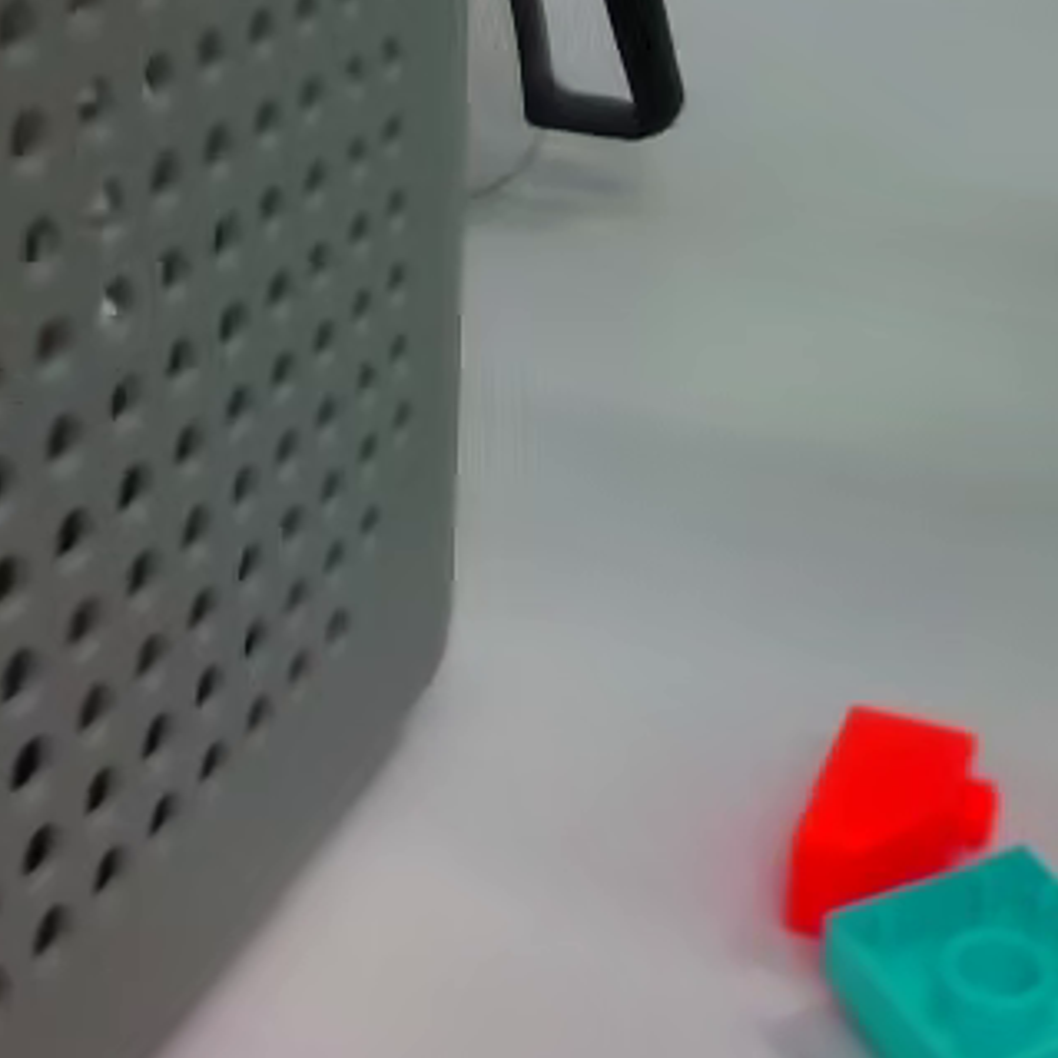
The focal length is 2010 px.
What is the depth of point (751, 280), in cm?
47.9
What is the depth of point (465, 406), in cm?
41.3
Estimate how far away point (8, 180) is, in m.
0.182
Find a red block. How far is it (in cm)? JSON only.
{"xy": [903, 804], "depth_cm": 27.4}
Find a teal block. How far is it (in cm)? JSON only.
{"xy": [990, 993], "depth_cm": 24.6}
